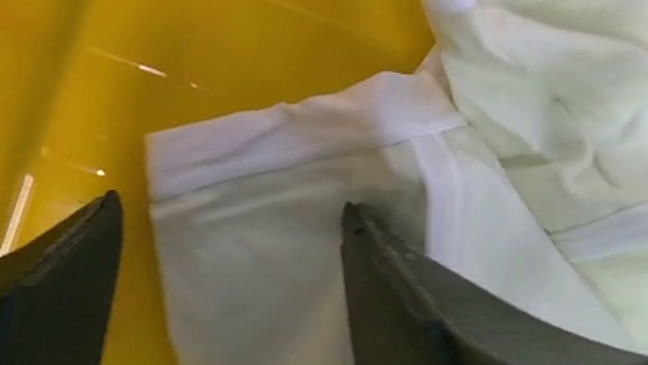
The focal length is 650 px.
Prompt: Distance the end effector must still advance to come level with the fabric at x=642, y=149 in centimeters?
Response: Approx. 0.6 centimeters

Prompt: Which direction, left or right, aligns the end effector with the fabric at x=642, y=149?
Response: Right

